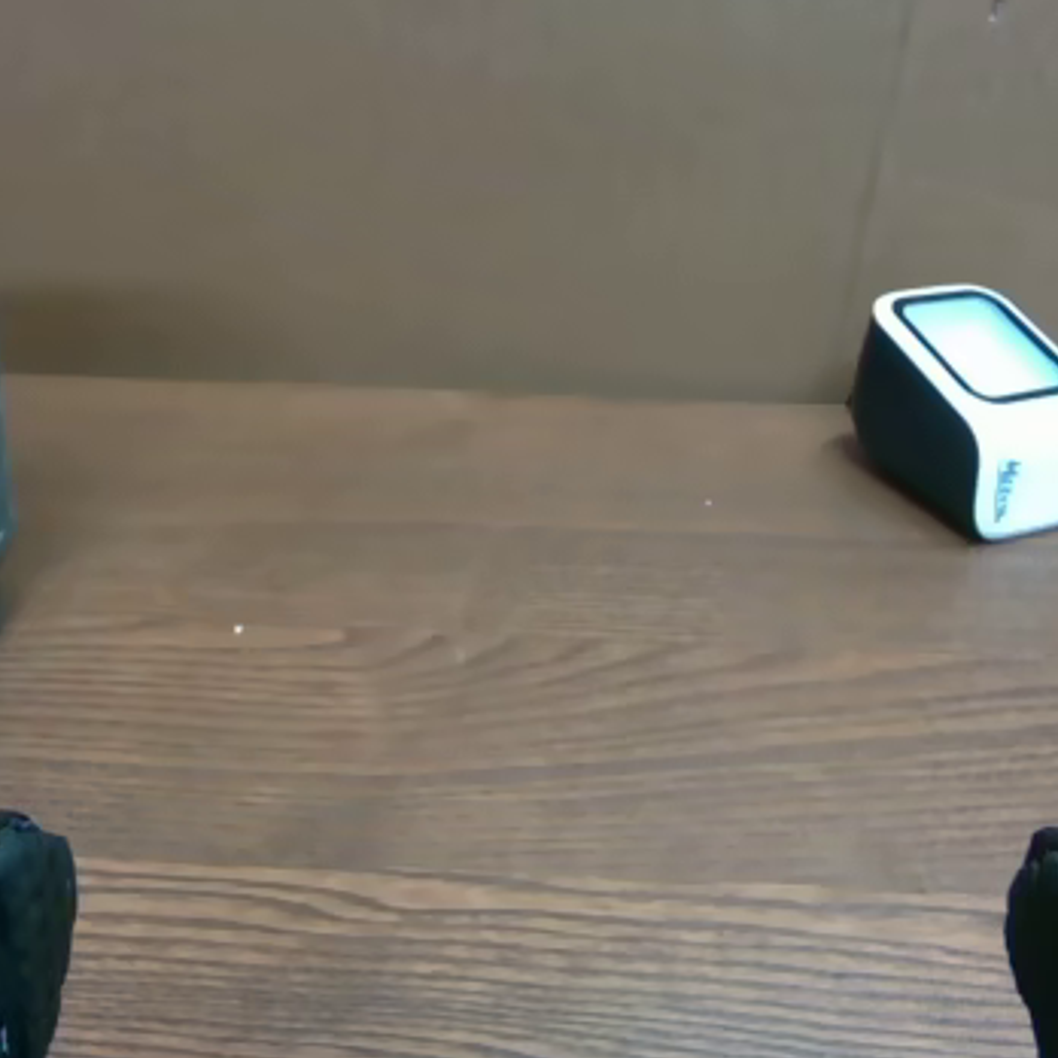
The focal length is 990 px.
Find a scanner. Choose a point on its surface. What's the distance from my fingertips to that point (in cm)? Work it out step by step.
Where the fingertips would meet: pixel (521, 871), depth ≈ 9.5 cm
Scanner: pixel (986, 414), depth ≈ 45.5 cm
Ahead = object depth - fingertip depth = 45.5 - 9.5 = 36.0 cm
Right of the fingertips ≈ 21.1 cm
Down from the fingertips ≈ -8.3 cm
Straight-line distance = √(ahead² + right² + down²) = √(36.0² + 21.1² + (-8.3)²) = 42.5 cm
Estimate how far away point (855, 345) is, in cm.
60.8
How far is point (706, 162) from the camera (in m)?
0.558
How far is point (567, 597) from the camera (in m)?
0.424
